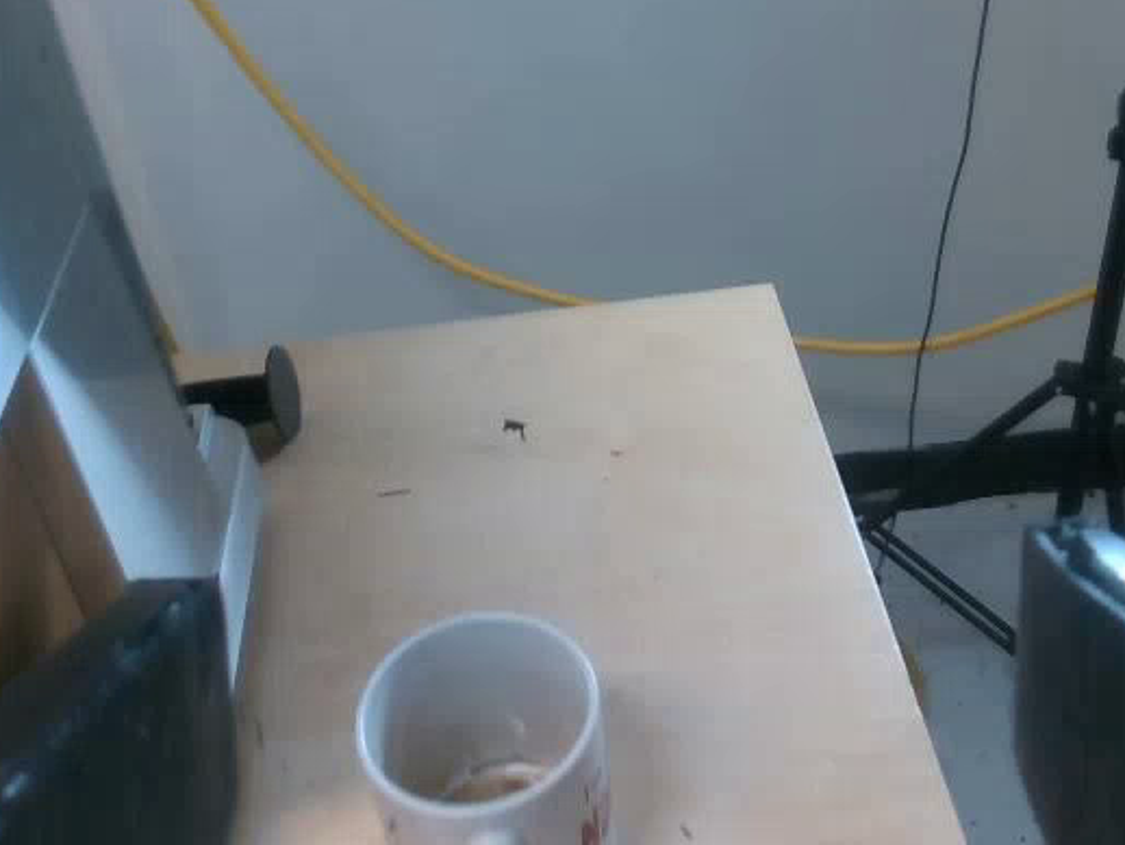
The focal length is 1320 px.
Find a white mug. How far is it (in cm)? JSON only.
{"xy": [478, 726], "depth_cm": 49.0}
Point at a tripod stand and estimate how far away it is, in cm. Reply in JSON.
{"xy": [1108, 368], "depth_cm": 117.4}
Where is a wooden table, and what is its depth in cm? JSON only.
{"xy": [620, 455], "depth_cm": 67.0}
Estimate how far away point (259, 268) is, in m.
1.230
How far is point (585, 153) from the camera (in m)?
1.177
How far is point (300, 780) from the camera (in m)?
0.534
